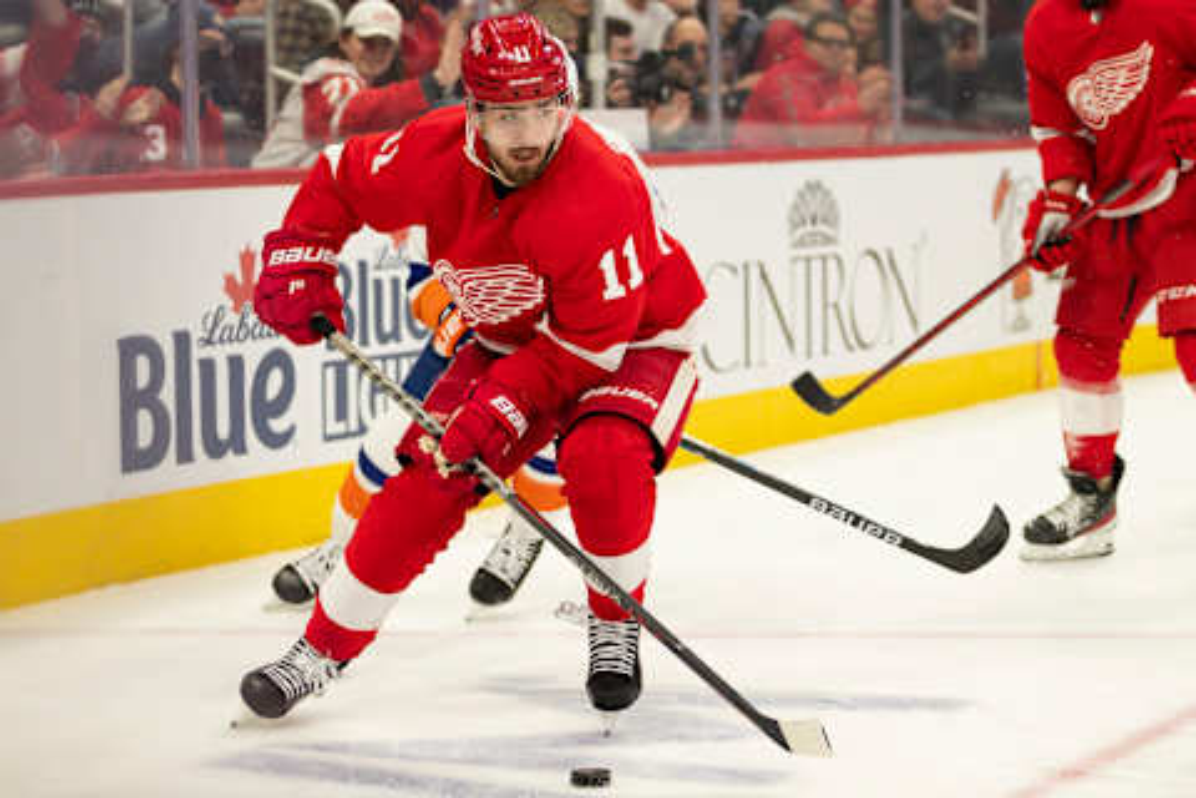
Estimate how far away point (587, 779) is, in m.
5.85
